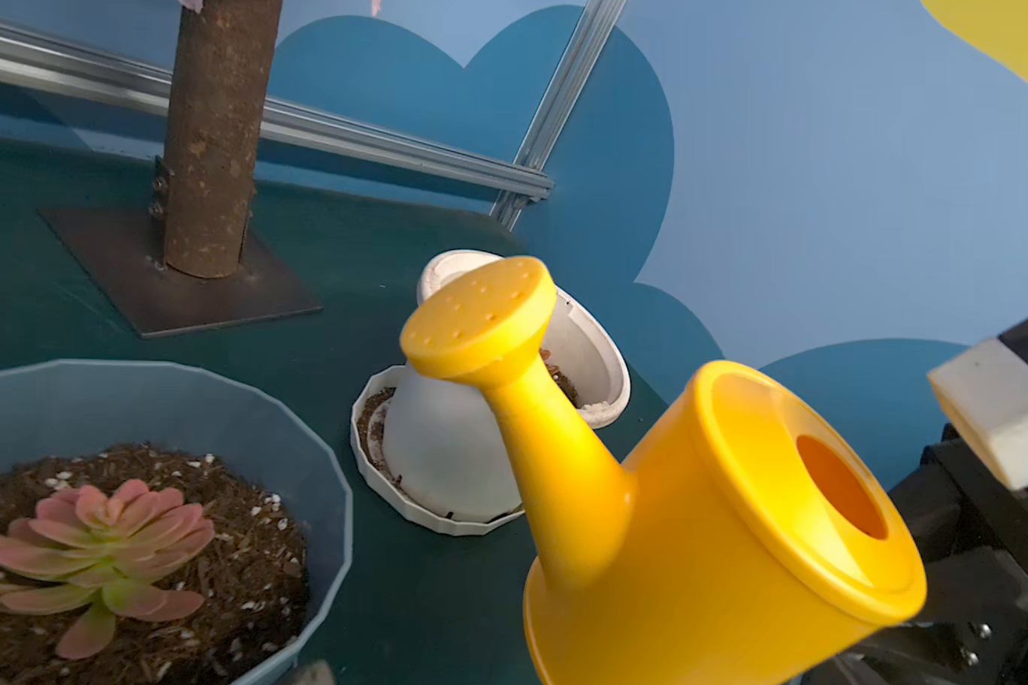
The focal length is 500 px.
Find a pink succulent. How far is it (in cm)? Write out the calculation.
Position in the image: (95, 543)
Edge pixels: (61, 490), (115, 623)
Size in the image = √((115 - 61)² + (623 - 490)²) = 144 px
Real size ≈ 5.0 cm
Distance from the camera = focal length · real size / size in the image = 500 · 5.0 / 144 = 17.4 cm
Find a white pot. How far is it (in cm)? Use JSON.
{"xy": [446, 452], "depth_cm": 33.9}
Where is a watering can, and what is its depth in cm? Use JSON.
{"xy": [727, 556], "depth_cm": 13.7}
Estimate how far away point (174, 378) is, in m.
0.209
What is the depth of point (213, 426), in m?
0.224
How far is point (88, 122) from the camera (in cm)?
43.1
